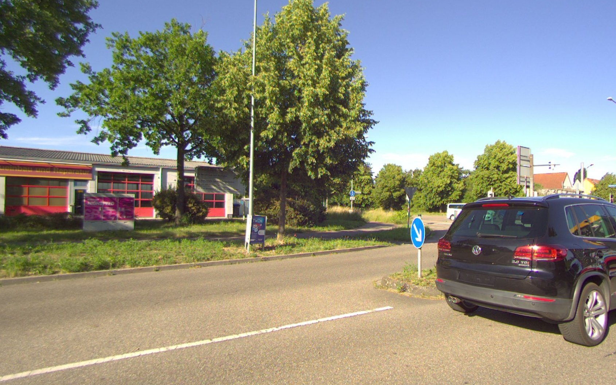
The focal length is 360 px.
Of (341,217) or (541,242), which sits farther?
(341,217)

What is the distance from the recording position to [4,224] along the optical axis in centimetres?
1621

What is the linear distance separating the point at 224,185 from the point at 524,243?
20.7m

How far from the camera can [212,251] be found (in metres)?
10.9

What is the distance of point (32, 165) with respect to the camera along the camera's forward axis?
83.5 ft

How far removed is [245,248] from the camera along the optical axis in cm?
1162

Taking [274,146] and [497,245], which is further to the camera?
[274,146]

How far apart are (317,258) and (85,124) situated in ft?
45.4

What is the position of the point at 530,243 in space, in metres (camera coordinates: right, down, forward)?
(2.43, 0.54, 3.85)

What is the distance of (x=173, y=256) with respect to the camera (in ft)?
32.6

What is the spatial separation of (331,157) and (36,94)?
8637mm

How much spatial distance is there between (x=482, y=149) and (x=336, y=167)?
5807 cm

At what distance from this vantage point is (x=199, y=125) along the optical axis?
1282cm

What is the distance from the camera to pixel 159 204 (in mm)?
19664

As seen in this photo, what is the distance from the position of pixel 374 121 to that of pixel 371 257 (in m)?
4.95

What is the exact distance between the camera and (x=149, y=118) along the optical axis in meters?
18.0

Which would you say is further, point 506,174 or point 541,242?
point 506,174

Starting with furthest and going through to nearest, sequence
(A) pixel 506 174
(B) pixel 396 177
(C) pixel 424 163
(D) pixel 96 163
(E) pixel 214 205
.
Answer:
1. (B) pixel 396 177
2. (C) pixel 424 163
3. (A) pixel 506 174
4. (E) pixel 214 205
5. (D) pixel 96 163

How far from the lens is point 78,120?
1714 cm

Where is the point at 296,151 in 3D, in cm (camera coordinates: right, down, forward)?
(-37, -135, 1229)

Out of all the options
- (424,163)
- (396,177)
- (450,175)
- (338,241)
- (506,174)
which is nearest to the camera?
(338,241)

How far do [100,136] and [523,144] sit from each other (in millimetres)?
33635

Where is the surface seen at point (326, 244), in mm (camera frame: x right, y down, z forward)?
(681, 1834, 13227)
